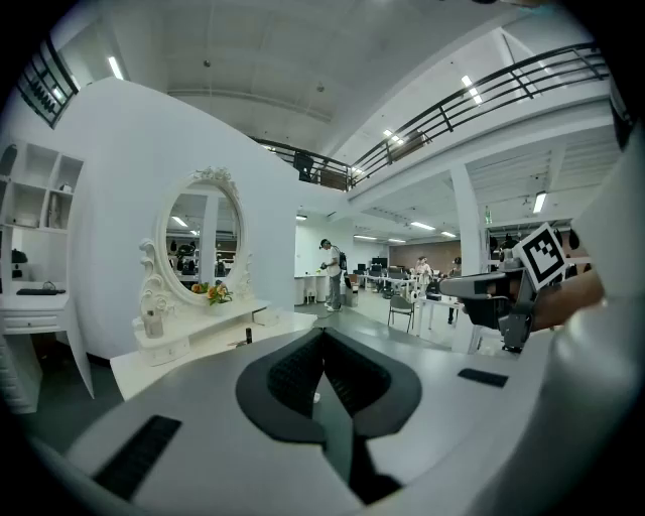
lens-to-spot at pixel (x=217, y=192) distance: 76.7 centimeters
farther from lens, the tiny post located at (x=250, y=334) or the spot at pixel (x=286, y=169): the spot at pixel (x=286, y=169)
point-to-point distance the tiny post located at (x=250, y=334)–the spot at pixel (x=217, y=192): 80.3 centimeters
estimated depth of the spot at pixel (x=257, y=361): 6.1 centimeters
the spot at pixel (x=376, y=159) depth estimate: 318.0 centimeters
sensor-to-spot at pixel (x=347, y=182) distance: 371.4 centimeters
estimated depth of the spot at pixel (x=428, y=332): 252.4 centimeters
